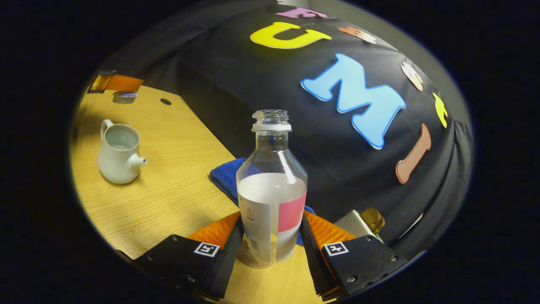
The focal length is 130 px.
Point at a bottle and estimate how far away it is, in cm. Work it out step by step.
Pixel: (271, 174)
Opposite edges: (237, 187), (306, 187)
Size in pixels = 306 - 237 = 69 px
Physical size ~ 5.2 cm
Depth = focal length * physical size / size in pixels = 130 * 5.2 / 69 = 9.8 cm
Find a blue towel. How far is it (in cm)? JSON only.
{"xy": [224, 173], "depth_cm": 28.4}
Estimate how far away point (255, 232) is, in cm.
9.6
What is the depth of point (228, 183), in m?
0.274
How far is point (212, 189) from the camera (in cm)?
25.7
